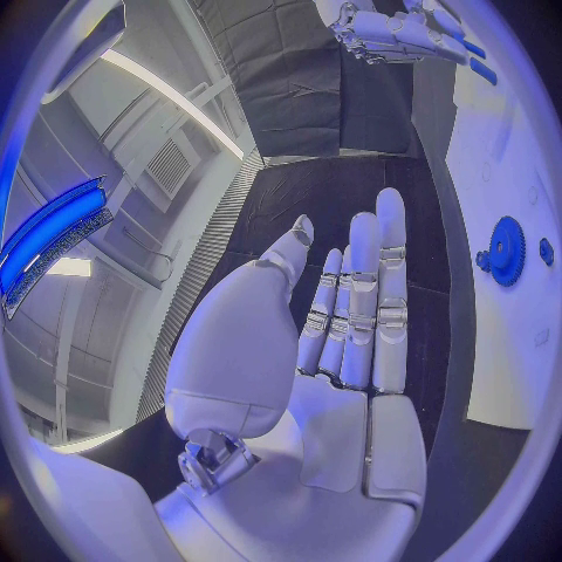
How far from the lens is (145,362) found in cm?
102.0

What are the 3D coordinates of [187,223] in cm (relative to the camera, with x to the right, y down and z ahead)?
(-108.5, -54.4, 157.8)

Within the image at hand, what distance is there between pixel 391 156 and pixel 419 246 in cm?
65.3

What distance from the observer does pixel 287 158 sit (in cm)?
133.9

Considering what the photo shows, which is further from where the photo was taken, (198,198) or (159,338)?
(198,198)

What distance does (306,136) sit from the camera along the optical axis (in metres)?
1.06

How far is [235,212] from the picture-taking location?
129.9 centimetres

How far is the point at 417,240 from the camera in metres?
0.65

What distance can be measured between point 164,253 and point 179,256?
38.9 centimetres

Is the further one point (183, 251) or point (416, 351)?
point (183, 251)

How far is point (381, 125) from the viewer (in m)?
0.74

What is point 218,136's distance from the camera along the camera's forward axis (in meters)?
1.41

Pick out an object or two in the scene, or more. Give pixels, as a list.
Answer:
- blue gear (506,248)

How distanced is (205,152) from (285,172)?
1.64 metres

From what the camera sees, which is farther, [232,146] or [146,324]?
[232,146]

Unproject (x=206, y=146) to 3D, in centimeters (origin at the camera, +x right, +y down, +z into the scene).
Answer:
(-119.4, -169.4, 197.8)

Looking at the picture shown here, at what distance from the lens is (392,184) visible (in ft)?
2.62

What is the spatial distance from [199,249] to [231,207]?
0.42 m
